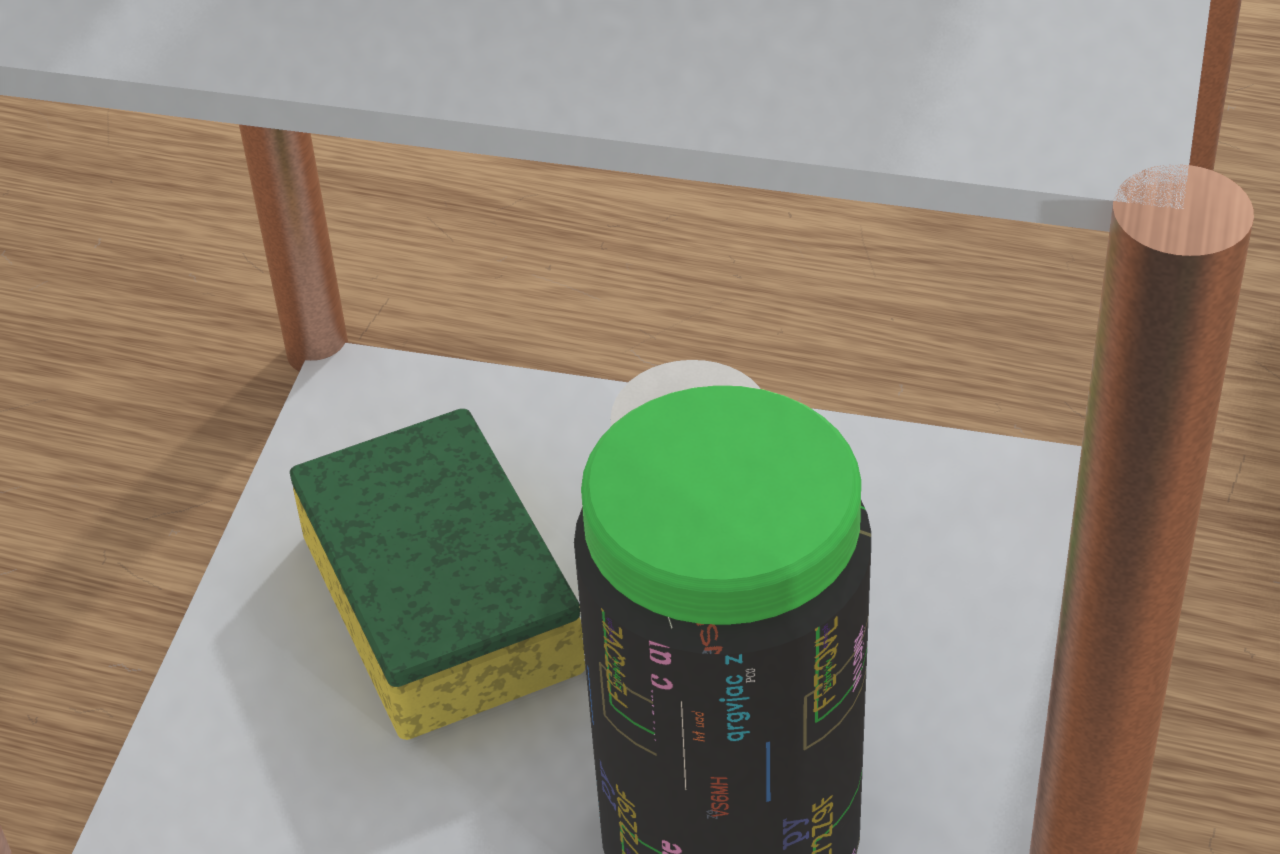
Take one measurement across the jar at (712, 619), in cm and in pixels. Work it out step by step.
Actual span ~ 6.6 cm
Edges: (581, 619), (868, 619)
Span in pixels = 868 - 581 = 287 px
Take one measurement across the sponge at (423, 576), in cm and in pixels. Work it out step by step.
Actual span ~ 6.0 cm
Edges: (341, 615), (534, 524)
Span in pixels = sqrt((534 - 341)**2 + (615 - 524)**2) = 213 px
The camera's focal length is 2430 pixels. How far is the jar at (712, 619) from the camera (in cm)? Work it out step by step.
Depth = focal length * actual span / span in pixels = 2430 * 6.6 / 287 = 55.9 cm
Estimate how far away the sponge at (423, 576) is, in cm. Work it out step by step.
Depth = focal length * actual span / span in pixels = 2430 * 6.0 / 213 = 68.5 cm
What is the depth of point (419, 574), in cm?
67.6
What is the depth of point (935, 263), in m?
0.810
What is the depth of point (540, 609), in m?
0.666
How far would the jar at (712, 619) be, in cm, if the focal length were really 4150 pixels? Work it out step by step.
Depth = focal length * actual span / span in pixels = 4150 * 6.6 / 287 = 95.4 cm
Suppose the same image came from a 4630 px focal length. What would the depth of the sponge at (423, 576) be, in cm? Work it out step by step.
Depth = focal length * actual span / span in pixels = 4630 * 6.0 / 213 = 130.4 cm
